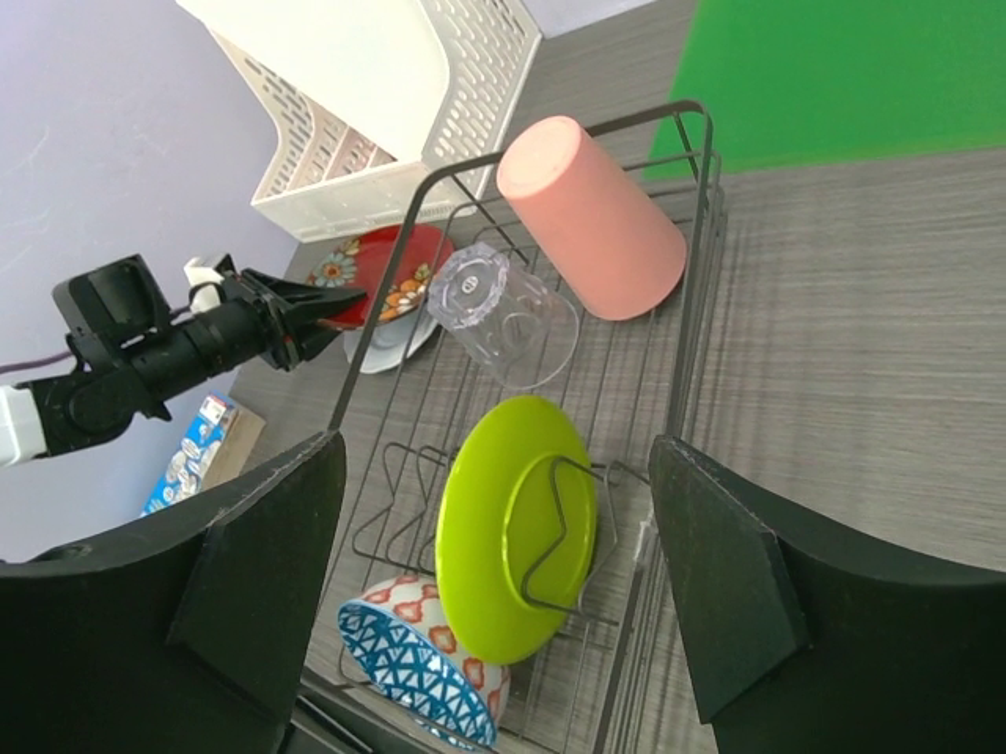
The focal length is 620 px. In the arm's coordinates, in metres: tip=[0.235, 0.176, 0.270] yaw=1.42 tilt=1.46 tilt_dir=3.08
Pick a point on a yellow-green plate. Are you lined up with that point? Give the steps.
Yellow-green plate: at (497, 525)
Going straight down, the gripper lands at: (781, 618)
Error right in the image ≈ -0.099 m
Error up in the image ≈ 0.037 m
Image right, in the arm's axes = (cos(yaw), sin(yaw)) = (cos(1.42), sin(1.42)) = (0.150, 0.989)
Image up, in the arm's axes = (-sin(yaw), cos(yaw)) = (-0.989, 0.150)
Move = error right · image right + error up · image up = -0.099 · (0.150, 0.989) + 0.037 · (-0.989, 0.150) = (-0.051, -0.092) m
Goal = tip + move = (0.235, 0.176) + (-0.051, -0.092) = (0.184, 0.084) m
Distance to move = √((-0.051)² + (-0.092)²) = 0.105 m
Lined up (within 0.02 m)? 0.105 ≥ 0.02, so no
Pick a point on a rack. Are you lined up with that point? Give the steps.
Rack: at (626, 388)
Going straight down, the gripper lands at: (781, 618)
Error right in the image ≈ -0.071 m
Error up in the image ≈ 0.164 m
Image right, in the arm's axes = (cos(yaw), sin(yaw)) = (cos(1.42), sin(1.42)) = (0.150, 0.989)
Image up, in the arm's axes = (-sin(yaw), cos(yaw)) = (-0.989, 0.150)
Move = error right · image right + error up · image up = -0.071 · (0.150, 0.989) + 0.164 · (-0.989, 0.150) = (-0.173, -0.046) m
Goal = tip + move = (0.235, 0.176) + (-0.173, -0.046) = (0.062, 0.130) m
Distance to move = √((-0.173)² + (-0.046)²) = 0.179 m
Lined up (within 0.02 m)? 0.179 ≥ 0.02, so no
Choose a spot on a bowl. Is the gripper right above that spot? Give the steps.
Bowl: at (389, 655)
Going straight down, the gripper lands at: (781, 618)
Error right in the image ≈ -0.225 m
Error up in the image ≈ -0.009 m
Image right, in the arm's axes = (cos(yaw), sin(yaw)) = (cos(1.42), sin(1.42)) = (0.150, 0.989)
Image up, in the arm's axes = (-sin(yaw), cos(yaw)) = (-0.989, 0.150)
Move = error right · image right + error up · image up = -0.225 · (0.150, 0.989) + (-0.009) · (-0.989, 0.150) = (-0.025, -0.224) m
Goal = tip + move = (0.235, 0.176) + (-0.025, -0.224) = (0.210, -0.048) m
Distance to move = √((-0.025)² + (-0.224)²) = 0.225 m
Lined up (within 0.02 m)? 0.225 ≥ 0.02, so no
